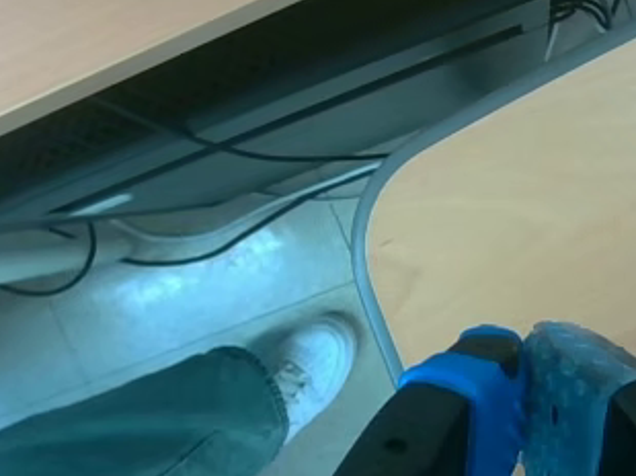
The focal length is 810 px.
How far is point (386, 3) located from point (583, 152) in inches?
9.09

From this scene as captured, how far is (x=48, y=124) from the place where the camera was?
0.601 meters

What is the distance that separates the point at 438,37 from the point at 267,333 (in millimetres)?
700

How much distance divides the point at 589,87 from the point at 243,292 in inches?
34.74

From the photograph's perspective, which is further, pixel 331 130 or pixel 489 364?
pixel 331 130

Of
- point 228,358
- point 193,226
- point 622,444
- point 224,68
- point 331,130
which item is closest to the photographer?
point 622,444

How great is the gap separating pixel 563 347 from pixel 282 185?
3.389ft

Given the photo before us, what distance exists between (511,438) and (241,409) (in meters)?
0.888

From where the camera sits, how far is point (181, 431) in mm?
903

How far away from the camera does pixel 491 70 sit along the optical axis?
0.700m

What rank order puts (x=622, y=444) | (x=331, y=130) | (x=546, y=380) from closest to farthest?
(x=622, y=444), (x=546, y=380), (x=331, y=130)

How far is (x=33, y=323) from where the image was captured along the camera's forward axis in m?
1.263

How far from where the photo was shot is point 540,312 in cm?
34.6

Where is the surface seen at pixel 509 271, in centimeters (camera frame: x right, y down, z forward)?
(8.4, 1.5, 34.9)

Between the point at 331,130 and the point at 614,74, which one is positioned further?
the point at 331,130

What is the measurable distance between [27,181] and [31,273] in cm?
42.5

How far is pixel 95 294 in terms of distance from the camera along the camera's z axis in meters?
1.233

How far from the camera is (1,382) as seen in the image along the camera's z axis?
128.8 cm

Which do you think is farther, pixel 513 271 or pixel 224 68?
pixel 224 68

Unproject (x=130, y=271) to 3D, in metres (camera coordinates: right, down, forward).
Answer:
(-0.264, 0.052, 1.216)

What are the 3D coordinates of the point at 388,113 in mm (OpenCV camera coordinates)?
(65, -110, 735)

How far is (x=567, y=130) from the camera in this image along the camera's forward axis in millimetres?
337

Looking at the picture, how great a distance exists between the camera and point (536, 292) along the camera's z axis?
0.346m
